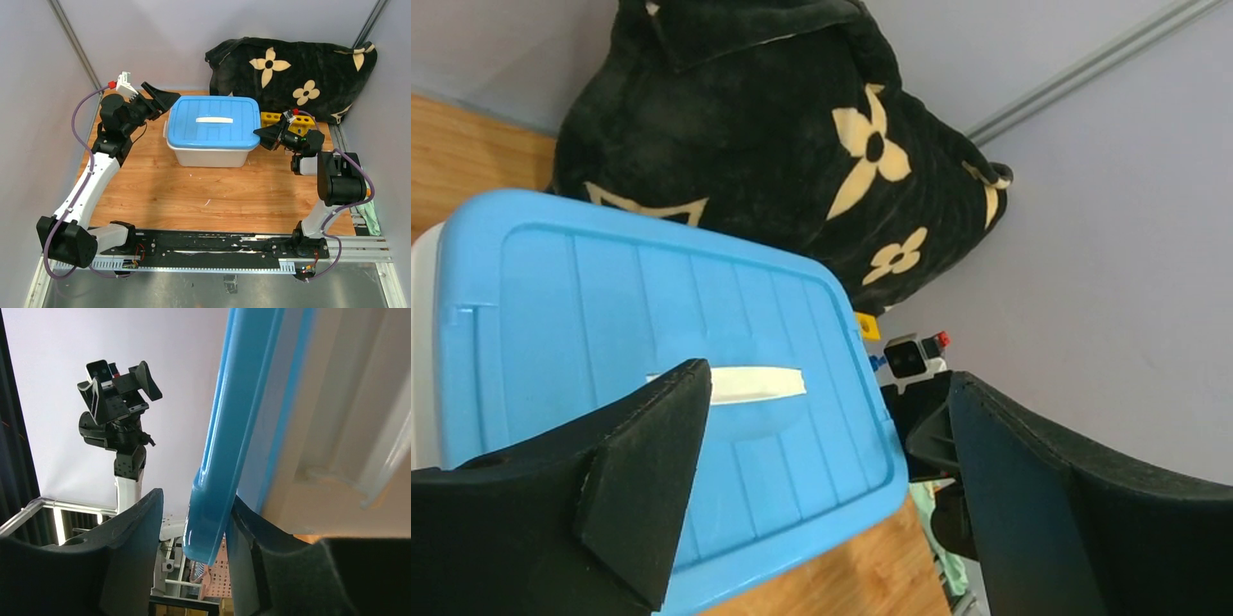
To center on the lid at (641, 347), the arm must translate left.
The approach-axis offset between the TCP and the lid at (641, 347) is 0.071 meters.
